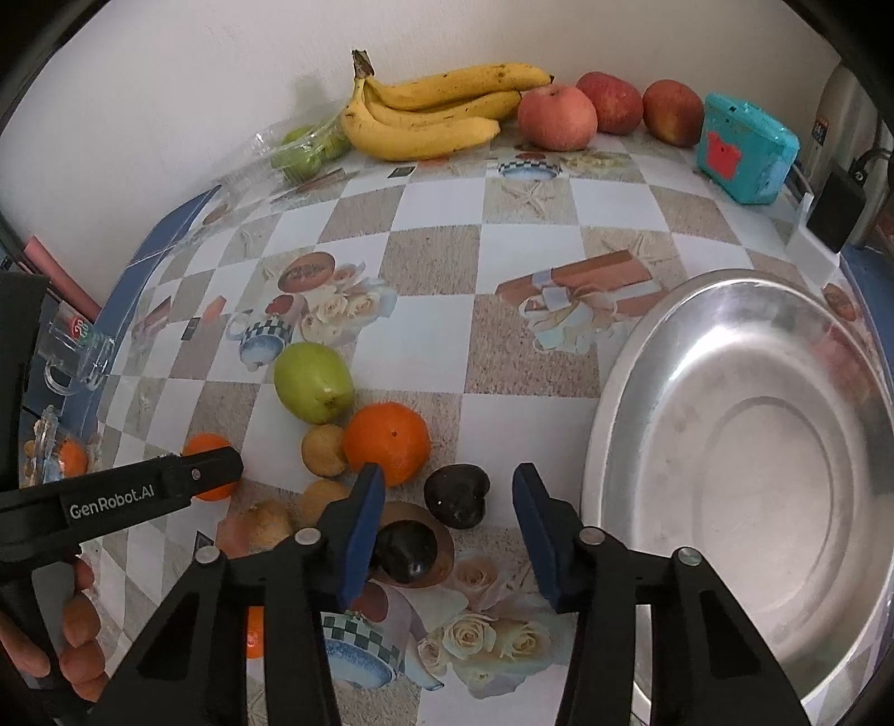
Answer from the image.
A mislabeled point sits on the green mango although it was supposed to mark the dark fruit at (456, 496). Is the mistake an offset to the right or left?
Left
Taking the top-left corner as the origin, which would have the minimum y pixel coordinate, the dark fruit at (456, 496) or the green mango?
The green mango
Should the camera swing right or left to carry the empty steel bowl at (642, 391) away from the centre of the view?
Left
Were the photo printed and hung upside down on a wall, which of the green mango or the dark fruit at (456, 496) would be seen nearer the floor?
The green mango
After spinning the image a half circle, would the empty steel bowl at (642, 391) lie right or left of centre?
Left
Loading items starting from the right side of the image, is the dark fruit at (456, 496) loaded before or after the green mango?
Before
